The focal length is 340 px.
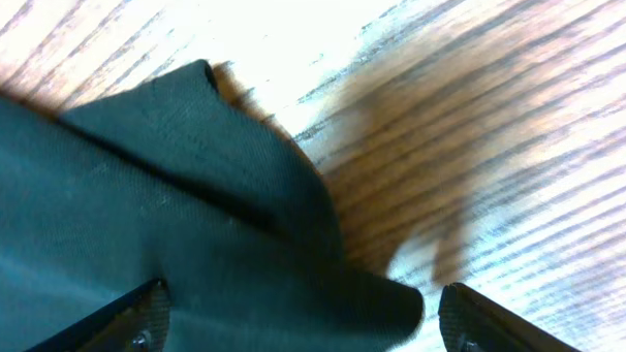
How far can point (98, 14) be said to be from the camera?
0.315 feet

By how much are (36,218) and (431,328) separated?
0.133m

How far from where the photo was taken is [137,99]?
9.7 cm

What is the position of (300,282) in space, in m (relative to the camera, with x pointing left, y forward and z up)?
(0.004, 0.099, -0.032)

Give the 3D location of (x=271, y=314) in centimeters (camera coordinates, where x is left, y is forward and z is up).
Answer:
(1.3, 10.2, -4.2)

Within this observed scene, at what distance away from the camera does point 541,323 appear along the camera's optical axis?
0.105 m

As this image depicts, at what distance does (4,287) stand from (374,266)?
0.425ft

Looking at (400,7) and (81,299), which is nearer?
(400,7)

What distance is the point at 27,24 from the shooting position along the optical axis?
9.9 centimetres

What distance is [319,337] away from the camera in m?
0.103

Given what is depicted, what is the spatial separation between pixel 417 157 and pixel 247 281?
62mm

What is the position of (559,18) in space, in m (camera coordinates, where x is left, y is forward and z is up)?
(-0.060, 0.083, 0.039)

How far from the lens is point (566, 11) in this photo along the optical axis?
0.270 feet

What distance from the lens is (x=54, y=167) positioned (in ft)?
0.324

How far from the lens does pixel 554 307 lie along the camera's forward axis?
10.3cm

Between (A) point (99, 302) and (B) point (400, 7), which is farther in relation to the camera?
(A) point (99, 302)

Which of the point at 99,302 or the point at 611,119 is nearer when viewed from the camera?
the point at 611,119

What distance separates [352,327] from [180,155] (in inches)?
2.87

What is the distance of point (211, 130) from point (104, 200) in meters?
0.040

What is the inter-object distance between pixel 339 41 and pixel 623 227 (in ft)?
0.308

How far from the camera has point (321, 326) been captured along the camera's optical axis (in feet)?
0.332
